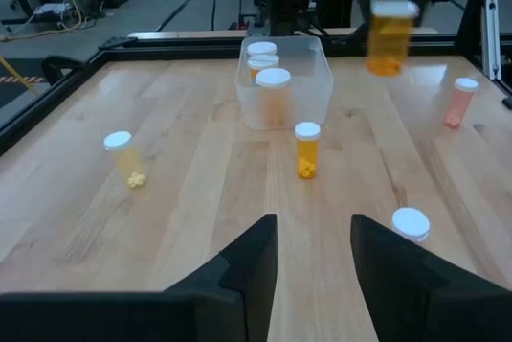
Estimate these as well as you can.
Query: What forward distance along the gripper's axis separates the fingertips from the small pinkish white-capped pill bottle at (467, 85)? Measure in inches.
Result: Approximately 12.0 inches.
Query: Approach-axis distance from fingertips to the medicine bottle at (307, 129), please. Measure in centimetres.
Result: Something like 21.9 centimetres.
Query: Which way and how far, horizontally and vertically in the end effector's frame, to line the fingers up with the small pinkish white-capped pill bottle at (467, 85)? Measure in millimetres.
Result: It's 214 millimetres right and 30 millimetres up in the gripper's frame.
